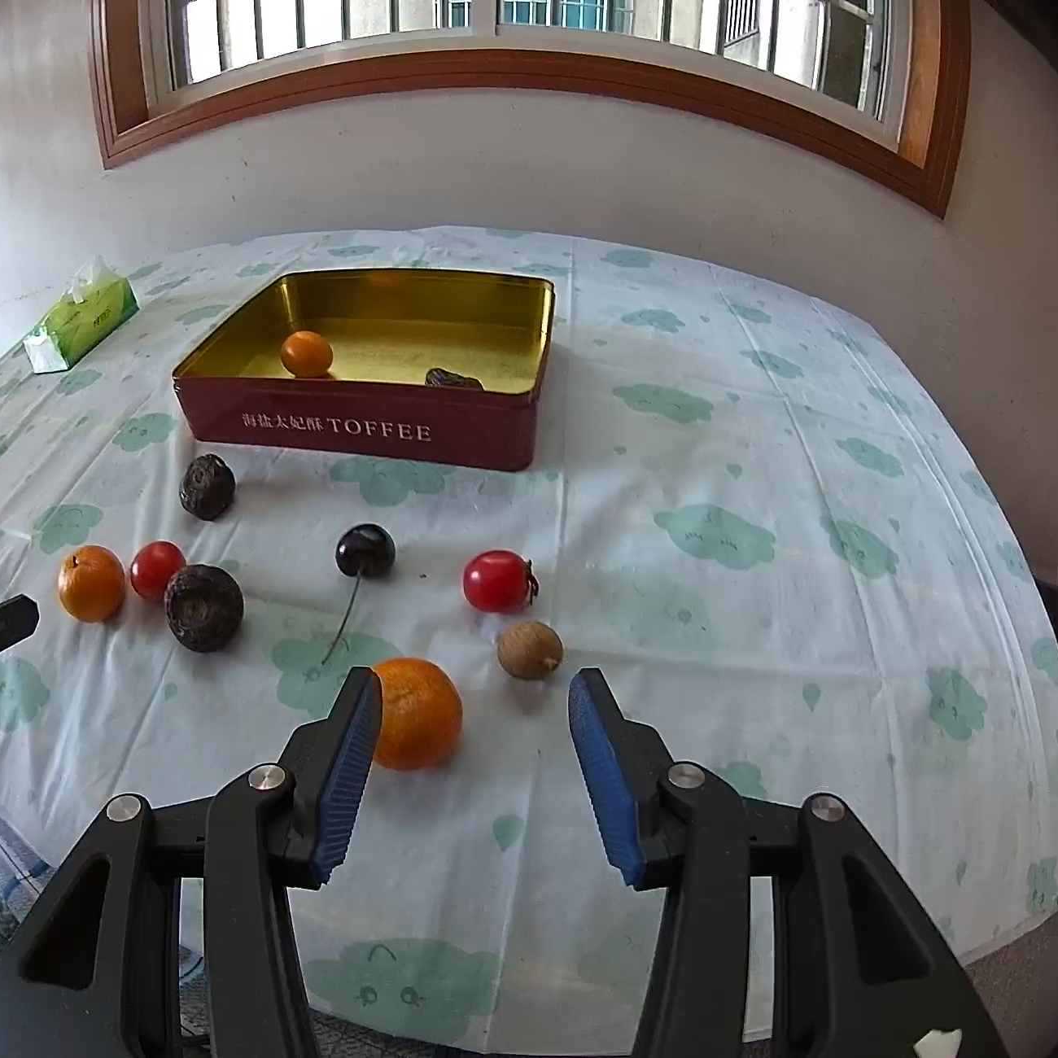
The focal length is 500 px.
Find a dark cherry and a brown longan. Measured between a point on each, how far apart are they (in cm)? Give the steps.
Dark cherry: at (364, 549), depth ≈ 22.1 cm
Brown longan: at (529, 649), depth ≈ 19.0 cm
Gap in the image plane ≈ 8.0 cm
Depth gap = 22.1 - 19.0 = 3.1 cm
Distance = sqrt(gap in the image plane^2 + depth gap^2) = sqrt(8.0^2 + 3.1^2) = 8.6 cm
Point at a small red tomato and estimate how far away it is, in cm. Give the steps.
Location: (496, 580)
Edges: (461, 581), (537, 581)
Size in the image = 537 - 461 = 76 px
True size ≈ 3.2 cm
Depth = focal length * true size / size in the image = 500 * 3.2 / 76 = 21.1 cm
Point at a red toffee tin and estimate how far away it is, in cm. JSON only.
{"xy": [356, 430], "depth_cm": 27.5}
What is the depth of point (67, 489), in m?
0.277
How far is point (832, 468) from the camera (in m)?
0.292
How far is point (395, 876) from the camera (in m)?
0.151
